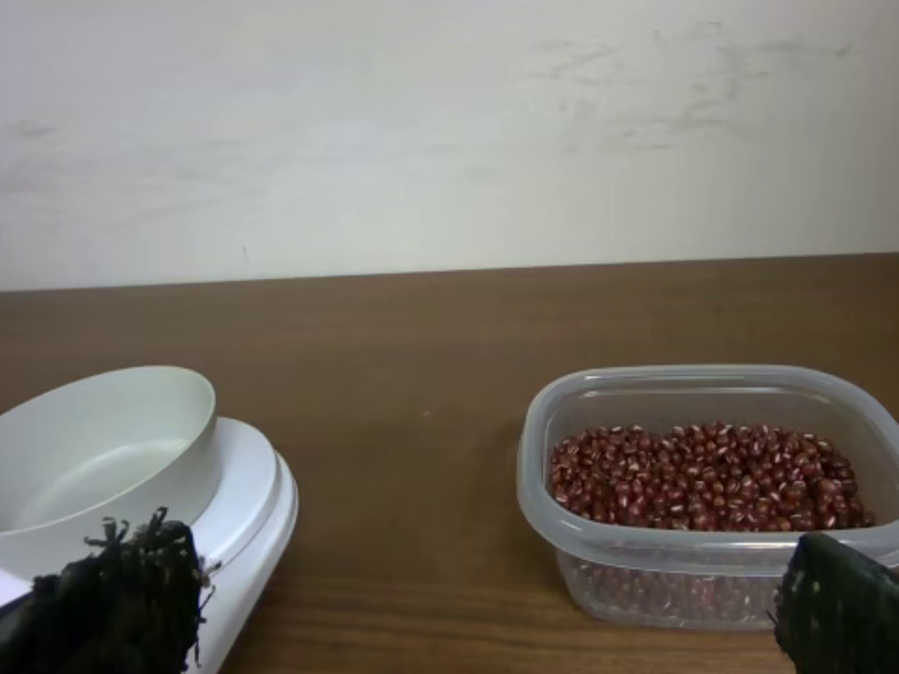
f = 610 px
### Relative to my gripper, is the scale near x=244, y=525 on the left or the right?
Left.

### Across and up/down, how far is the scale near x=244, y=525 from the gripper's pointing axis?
4.8 inches to the left; 5.2 inches down.

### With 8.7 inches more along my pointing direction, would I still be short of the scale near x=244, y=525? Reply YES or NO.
NO.

